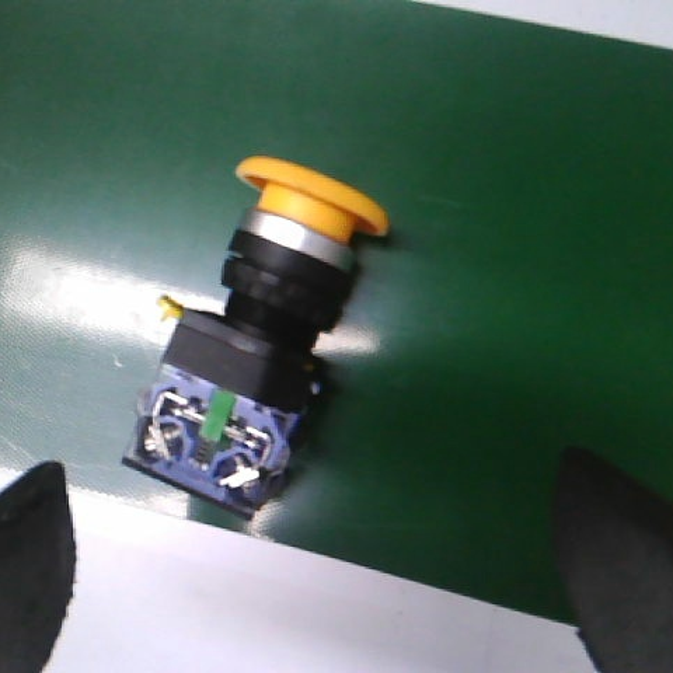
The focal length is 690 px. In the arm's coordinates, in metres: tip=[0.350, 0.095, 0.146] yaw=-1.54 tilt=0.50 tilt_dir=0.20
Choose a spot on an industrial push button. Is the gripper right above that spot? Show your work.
Industrial push button: at (264, 338)
Where the gripper would land: (347, 476)
Error right in the image ≈ -0.016 m
Error up in the image ≈ 0.034 m
Image right, in the arm's axes = (cos(yaw), sin(yaw)) = (cos(-1.54), sin(-1.54)) = (0.031, -1.000)
Image up, in the arm's axes = (-sin(yaw), cos(yaw)) = (1.000, 0.031)
Move = error right × image right + error up × image up = -0.016 × (0.031, -1.000) + 0.034 × (1.000, 0.031) = (0.034, 0.017) m
Goal = tip + move = (0.350, 0.095) + (0.034, 0.017) = (0.384, 0.112) m
Distance to move = √(0.034² + 0.017²) = 0.038 m
Lined up (within 0.02 m)? 0.038 ≥ 0.02, so no
